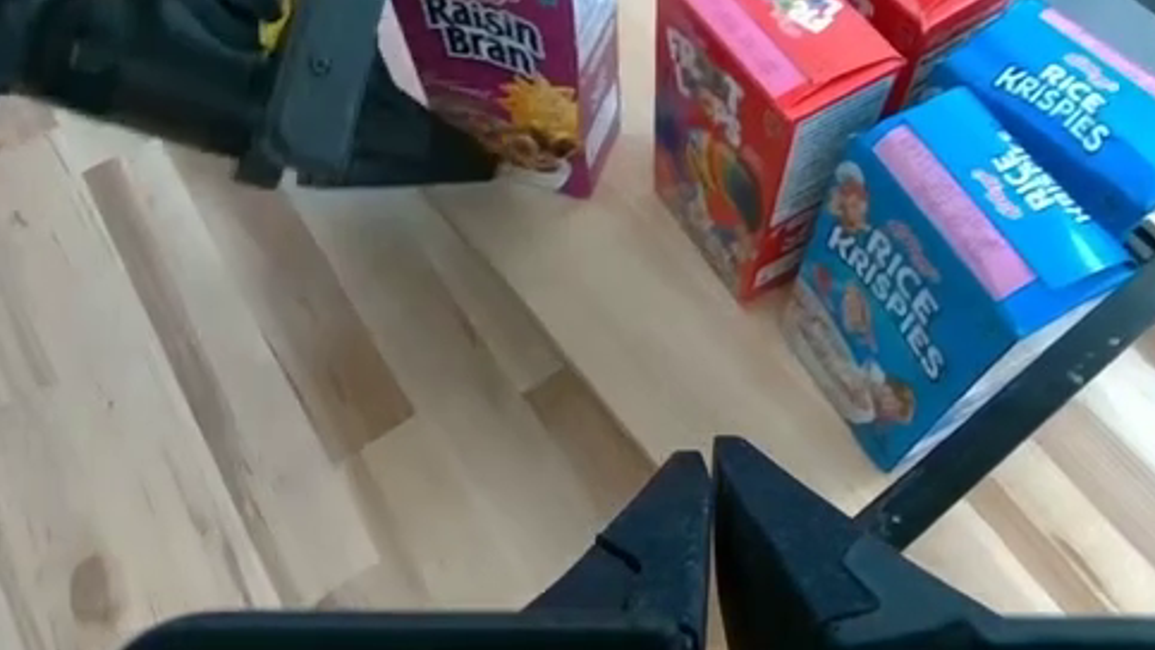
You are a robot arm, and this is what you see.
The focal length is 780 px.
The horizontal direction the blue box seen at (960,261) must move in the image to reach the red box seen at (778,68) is left.
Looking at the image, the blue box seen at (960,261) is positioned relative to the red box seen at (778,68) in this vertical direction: down.
